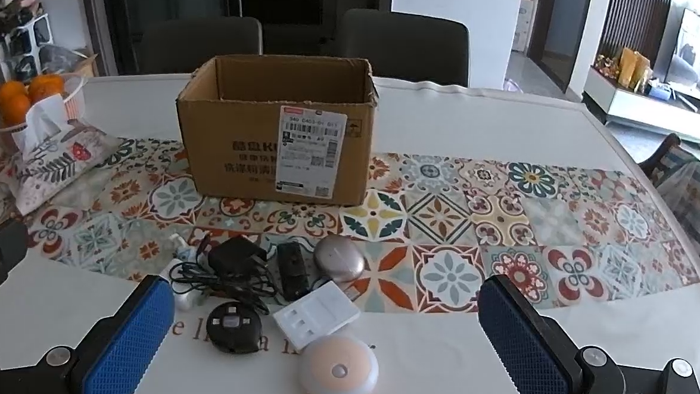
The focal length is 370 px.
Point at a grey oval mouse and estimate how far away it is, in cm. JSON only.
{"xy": [338, 258], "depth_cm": 38.7}
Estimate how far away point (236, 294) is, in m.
0.35
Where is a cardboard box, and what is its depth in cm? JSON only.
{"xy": [268, 126], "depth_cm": 42.0}
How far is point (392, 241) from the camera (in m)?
0.44
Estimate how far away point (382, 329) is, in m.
0.35
